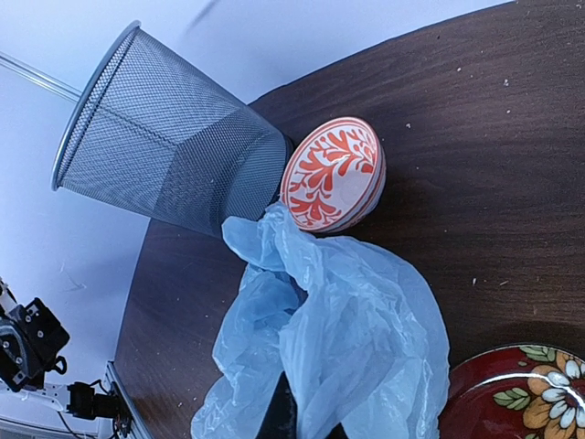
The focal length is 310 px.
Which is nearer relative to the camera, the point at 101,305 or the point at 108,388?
the point at 108,388

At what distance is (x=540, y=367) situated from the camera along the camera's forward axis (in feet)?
0.449

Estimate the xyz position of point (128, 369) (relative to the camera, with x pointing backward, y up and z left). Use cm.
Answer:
(-61.6, -36.9, 41.1)

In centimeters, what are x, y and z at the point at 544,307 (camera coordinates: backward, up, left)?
(-15.7, -6.1, -16.7)

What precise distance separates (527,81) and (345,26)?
0.264 m

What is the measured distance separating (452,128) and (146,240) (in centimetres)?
78.5

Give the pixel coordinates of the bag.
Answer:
[347, 338]

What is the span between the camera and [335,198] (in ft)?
1.029

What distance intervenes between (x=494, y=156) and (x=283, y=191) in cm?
20.3

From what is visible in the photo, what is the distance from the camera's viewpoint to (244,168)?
0.363 meters

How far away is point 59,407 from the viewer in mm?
449

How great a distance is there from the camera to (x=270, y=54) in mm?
469

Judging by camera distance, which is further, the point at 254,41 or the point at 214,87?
the point at 254,41

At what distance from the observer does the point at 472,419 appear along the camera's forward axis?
15.7cm

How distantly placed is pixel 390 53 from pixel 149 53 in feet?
0.965

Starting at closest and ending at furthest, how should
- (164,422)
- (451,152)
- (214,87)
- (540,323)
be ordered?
(540,323)
(451,152)
(214,87)
(164,422)

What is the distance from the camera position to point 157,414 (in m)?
0.450

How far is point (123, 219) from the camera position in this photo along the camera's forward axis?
841 mm
